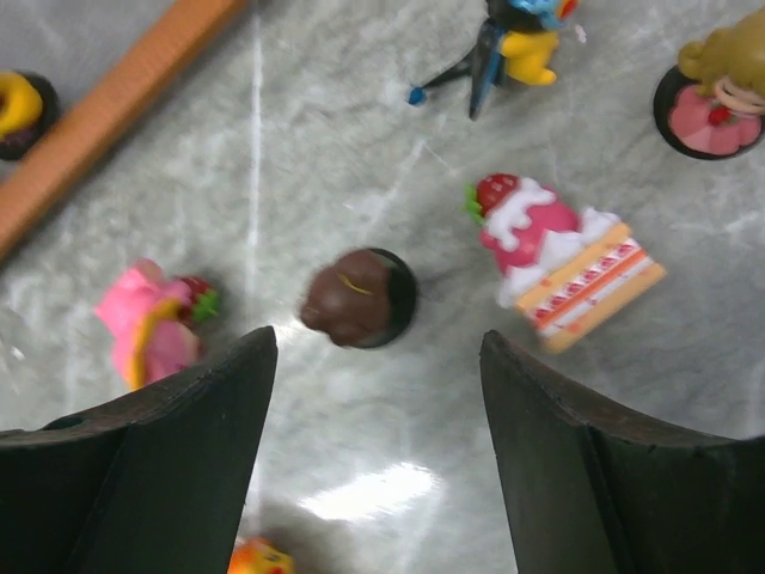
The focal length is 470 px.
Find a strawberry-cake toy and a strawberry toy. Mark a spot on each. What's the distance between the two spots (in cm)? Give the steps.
Strawberry-cake toy: at (571, 266), depth ≈ 16.4 cm
Strawberry toy: at (495, 185), depth ≈ 18.2 cm
Difference across the image ≈ 3.9 cm
Depth difference = 18.2 - 16.4 = 1.8 cm
Straight-line distance = sqrt(difference across the image^2 + depth difference^2) = sqrt(3.9^2 + 1.8^2) = 4.3 cm
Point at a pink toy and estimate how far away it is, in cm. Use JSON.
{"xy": [145, 305], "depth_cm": 19.9}
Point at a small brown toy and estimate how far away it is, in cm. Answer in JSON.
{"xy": [362, 298], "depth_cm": 16.8}
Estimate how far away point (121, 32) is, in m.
0.252
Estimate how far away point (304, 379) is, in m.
0.223
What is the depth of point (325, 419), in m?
0.220
